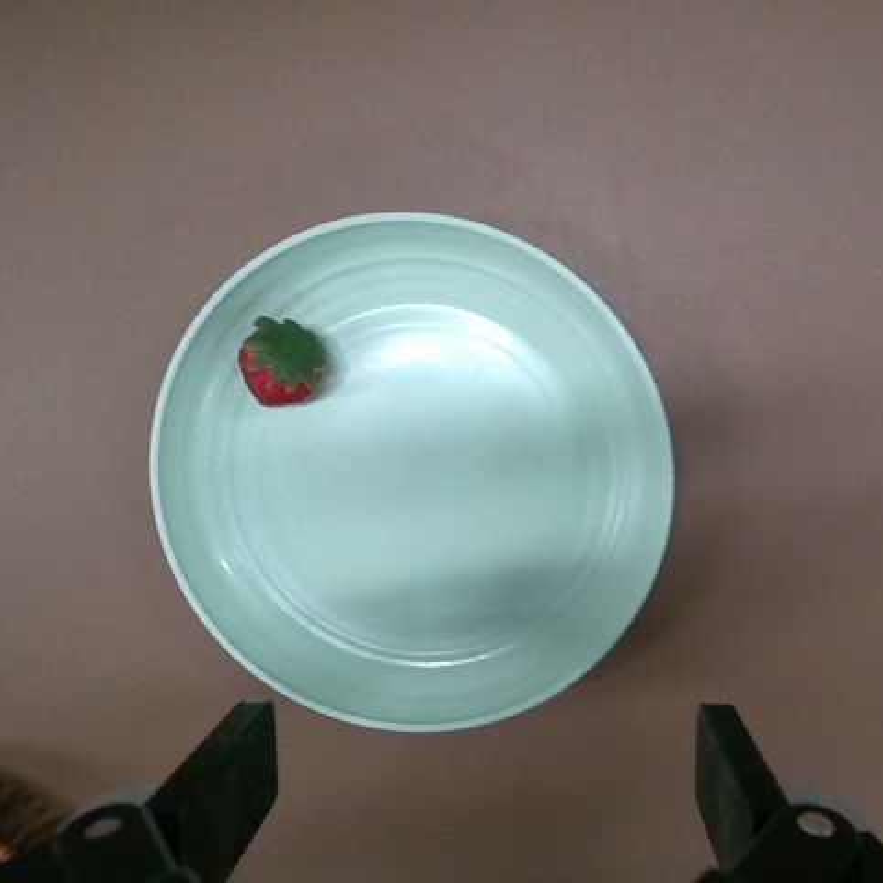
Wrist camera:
From this vantage point, how far off is the small red strawberry? A rough figure will do.
Answer:
approximately 26 cm
Edge to edge, how wide is the pale mint-green plate? A rough figure will do.
Answer:
approximately 20 cm
How wide should I open the fingers to get around the small red strawberry? A rough figure will do.
Answer:
approximately 3 cm
